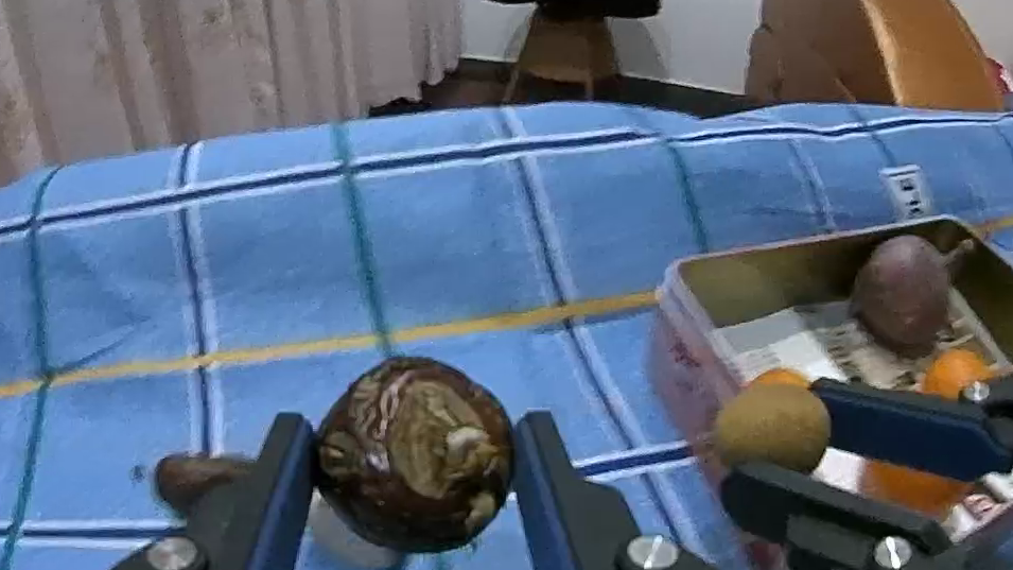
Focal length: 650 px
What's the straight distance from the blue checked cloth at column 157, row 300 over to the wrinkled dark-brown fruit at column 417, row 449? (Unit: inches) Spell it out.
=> eight inches
